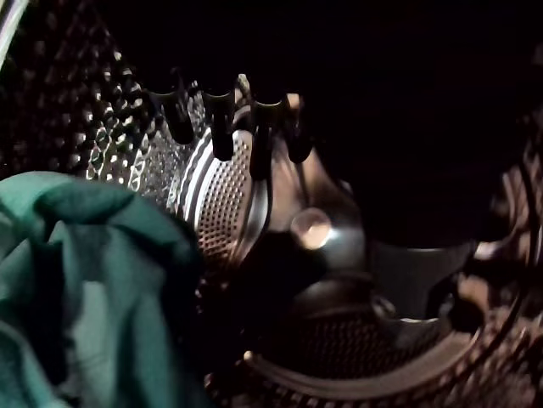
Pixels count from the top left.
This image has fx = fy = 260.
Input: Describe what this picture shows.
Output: A dimly lit view inside a shiny, perforated metal drum, like a washing machine's, with a crumpled teal cloth on the left and dark gripper parts in view.
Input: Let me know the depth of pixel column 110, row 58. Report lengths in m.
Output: 0.256
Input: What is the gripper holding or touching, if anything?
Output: Nothing that can be seen
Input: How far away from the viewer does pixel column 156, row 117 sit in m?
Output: 0.367
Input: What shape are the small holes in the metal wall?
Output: The small holes look round.
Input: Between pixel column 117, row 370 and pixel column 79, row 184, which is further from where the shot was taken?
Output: pixel column 79, row 184
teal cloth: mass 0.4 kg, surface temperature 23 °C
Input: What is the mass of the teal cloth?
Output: The teal cloth has a mass of 0.4 kg.
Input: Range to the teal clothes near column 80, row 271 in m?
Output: 0.115
